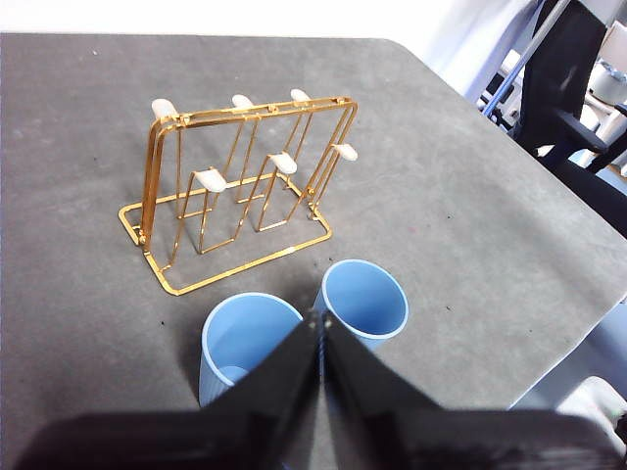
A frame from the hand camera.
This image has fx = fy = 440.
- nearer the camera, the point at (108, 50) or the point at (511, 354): the point at (511, 354)
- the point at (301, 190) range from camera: 631 millimeters
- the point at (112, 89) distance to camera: 627 millimeters
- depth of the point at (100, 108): 594 millimeters
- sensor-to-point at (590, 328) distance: 642 millimeters
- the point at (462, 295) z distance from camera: 599 millimeters
